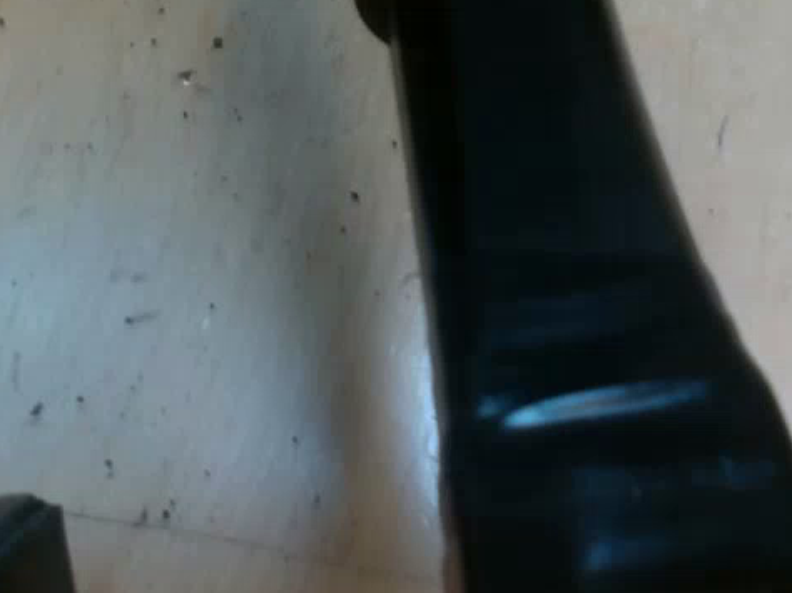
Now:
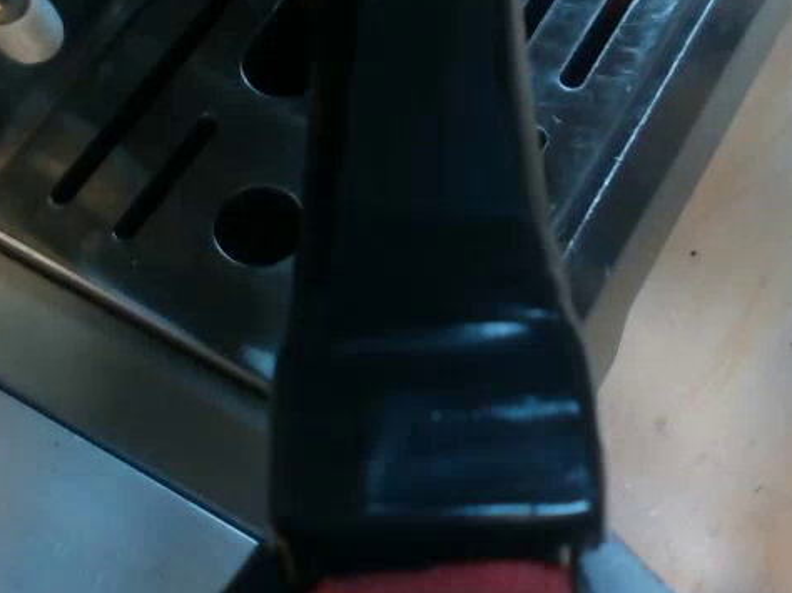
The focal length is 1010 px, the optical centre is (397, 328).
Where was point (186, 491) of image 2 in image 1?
out of view
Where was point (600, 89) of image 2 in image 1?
out of view
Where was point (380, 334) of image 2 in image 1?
moved
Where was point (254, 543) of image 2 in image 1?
on the gripper
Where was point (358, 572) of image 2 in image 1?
moved
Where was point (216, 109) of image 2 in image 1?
out of view
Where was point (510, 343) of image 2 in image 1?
moved
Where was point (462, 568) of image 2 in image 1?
moved
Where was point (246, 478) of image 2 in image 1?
out of view
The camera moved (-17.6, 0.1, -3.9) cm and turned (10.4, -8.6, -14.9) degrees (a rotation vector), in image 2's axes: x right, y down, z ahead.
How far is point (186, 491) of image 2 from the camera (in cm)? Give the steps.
Same point in image 1: out of view, so can't triangulate
Estimated depth ≈ 19.4 cm
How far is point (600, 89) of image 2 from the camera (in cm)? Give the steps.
Same point in image 1: out of view, so can't triangulate
Estimated depth ≈ 22.1 cm
